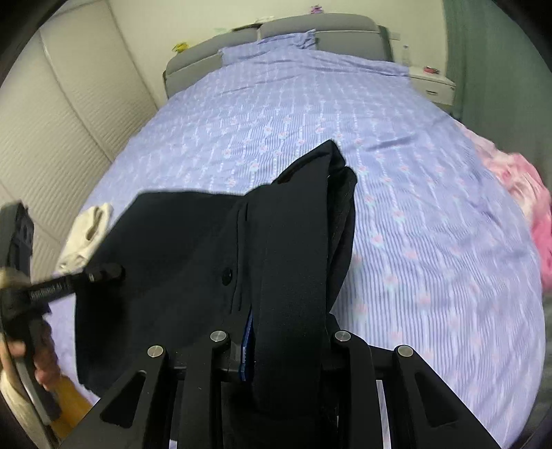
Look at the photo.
Query: How much distance separates the camera from the lavender flowered sheet at (379, 138)? In mm, please. Digits only.
Result: 444
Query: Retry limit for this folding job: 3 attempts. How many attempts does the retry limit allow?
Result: 3 attempts
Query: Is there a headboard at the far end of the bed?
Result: Yes, a grey padded headboard stands at the far end.
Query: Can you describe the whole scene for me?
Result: A bed with a pale lavender patterned sheet and a grey headboard fills much of the room. A dark piece of fabric is held up in front of it, with black gripper parts along the bottom and a hand holding a black device at the left. Pink fabric lies at the right side of the bed, near a greenish curtain.
Query: depth of the spot at pixel (99, 198)
In mm, please. Digits only.
Result: 682
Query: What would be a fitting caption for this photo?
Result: A dark garment is held up in front of a bed in a bedroom.
